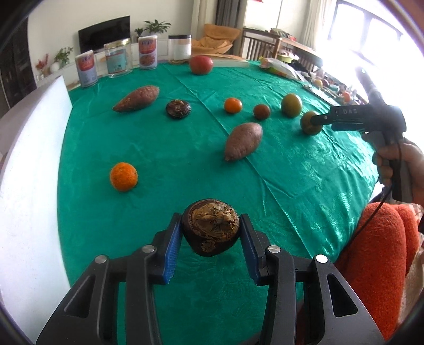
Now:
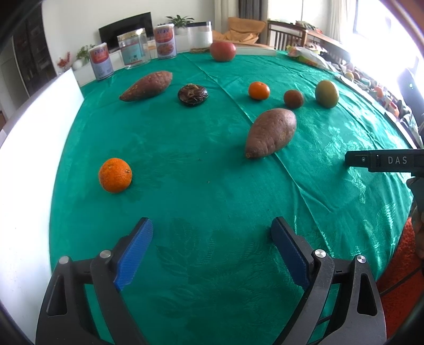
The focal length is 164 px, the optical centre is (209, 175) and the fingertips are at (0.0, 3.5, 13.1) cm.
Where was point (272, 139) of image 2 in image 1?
[244, 146]
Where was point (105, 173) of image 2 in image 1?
[118, 175]
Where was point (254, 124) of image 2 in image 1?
[230, 135]
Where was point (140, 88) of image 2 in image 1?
[132, 101]
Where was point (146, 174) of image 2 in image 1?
[148, 175]
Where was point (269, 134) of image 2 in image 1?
[241, 143]
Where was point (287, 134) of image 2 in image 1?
[255, 142]
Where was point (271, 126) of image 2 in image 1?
[243, 137]
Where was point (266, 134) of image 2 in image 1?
[239, 143]
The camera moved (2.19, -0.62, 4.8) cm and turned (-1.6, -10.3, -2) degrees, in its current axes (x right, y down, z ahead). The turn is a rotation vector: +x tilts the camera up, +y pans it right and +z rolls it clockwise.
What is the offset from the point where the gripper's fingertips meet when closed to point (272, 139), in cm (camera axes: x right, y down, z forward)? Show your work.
Same point in image 1: (244, 146)
Lens distortion: small
Corrected for the turn = (244, 146) rotated by (1.6, 10.3, 2) degrees = (278, 141)
Parallax in x = 278 - 272 = 6 px, too small to triangulate
Depth by eye ≈ 13.0 cm
Right of the camera ≈ 5.3 cm
Down from the camera ≈ -3.1 cm
From the fingertips = (right, down, depth) - fingertips = (5.3, -3.1, 13.0) - (0.0, 3.5, 13.1) = (5.3, -6.6, -0.1) cm
If I closed now, would that point be between the fingertips? no
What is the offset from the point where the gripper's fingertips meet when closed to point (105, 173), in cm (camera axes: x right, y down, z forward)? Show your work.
Same point in image 1: (118, 175)
Lens distortion: too large to triangulate
Depth by eye ≈ 12.1 cm
Right of the camera ≈ -9.0 cm
Down from the camera ≈ -0.2 cm
From the fingertips = (right, down, depth) - fingertips = (-9.0, -0.2, 12.1) - (0.0, 3.5, 13.1) = (-9.0, -3.7, -1.0) cm
If I closed now, would that point be between the fingertips? no
